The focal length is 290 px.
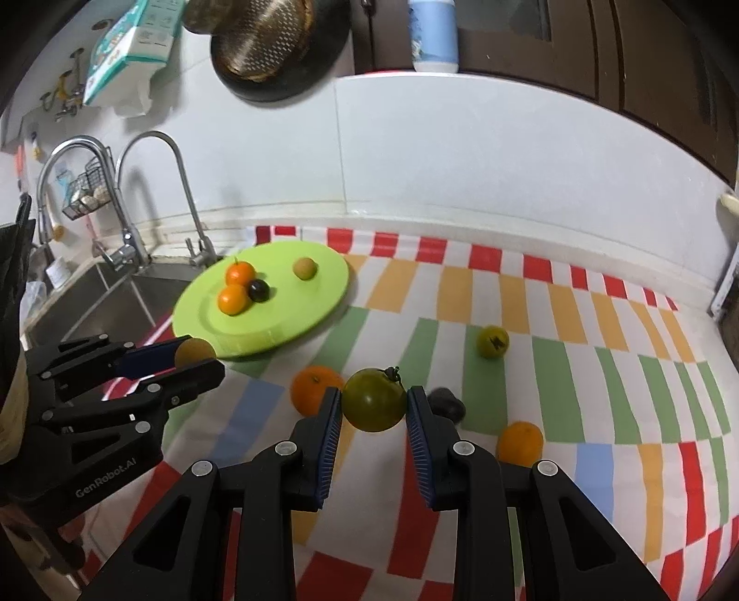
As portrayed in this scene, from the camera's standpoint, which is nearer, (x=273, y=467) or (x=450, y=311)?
(x=273, y=467)

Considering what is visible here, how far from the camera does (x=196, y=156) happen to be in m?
0.385

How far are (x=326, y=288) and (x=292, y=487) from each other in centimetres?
25.6

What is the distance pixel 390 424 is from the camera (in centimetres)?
11.1

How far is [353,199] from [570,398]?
14.41 inches

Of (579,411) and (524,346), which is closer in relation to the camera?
(579,411)

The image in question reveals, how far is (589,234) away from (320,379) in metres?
0.395

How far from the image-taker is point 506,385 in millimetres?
213

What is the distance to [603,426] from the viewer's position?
0.168 meters

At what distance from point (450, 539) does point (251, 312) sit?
284mm

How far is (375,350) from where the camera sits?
25.3 cm

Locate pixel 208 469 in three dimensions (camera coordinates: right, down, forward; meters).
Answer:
(-0.045, 0.041, 0.060)

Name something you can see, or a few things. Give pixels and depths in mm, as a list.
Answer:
- yellow-green fruit (493, 342): 224 mm
- green tomato (373, 400): 107 mm
- dark plum (445, 403): 180 mm

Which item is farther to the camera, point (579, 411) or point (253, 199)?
point (253, 199)

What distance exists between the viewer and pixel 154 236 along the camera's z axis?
53.2cm

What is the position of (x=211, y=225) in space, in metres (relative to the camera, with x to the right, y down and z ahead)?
(-0.315, -0.179, 0.468)

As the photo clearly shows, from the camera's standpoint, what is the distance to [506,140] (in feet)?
0.891

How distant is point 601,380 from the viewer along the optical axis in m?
0.202
